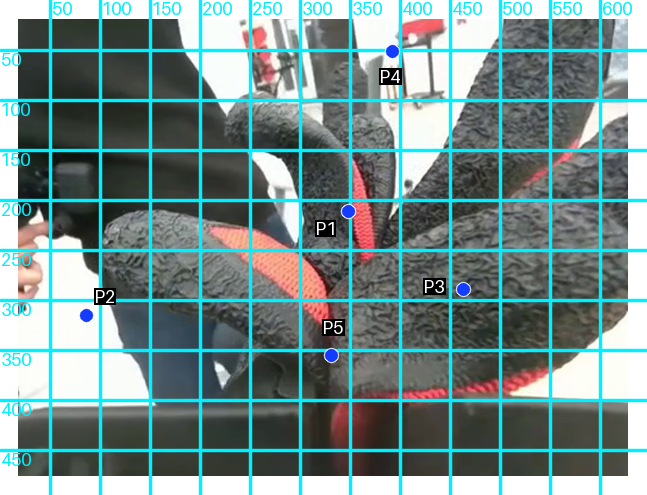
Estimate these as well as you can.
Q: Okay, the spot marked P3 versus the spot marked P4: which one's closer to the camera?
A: the spot marked P3
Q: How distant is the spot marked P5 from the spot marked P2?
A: about 274.7 centimetres
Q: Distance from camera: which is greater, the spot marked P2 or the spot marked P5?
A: the spot marked P2
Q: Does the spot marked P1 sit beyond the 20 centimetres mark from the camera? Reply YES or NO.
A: NO
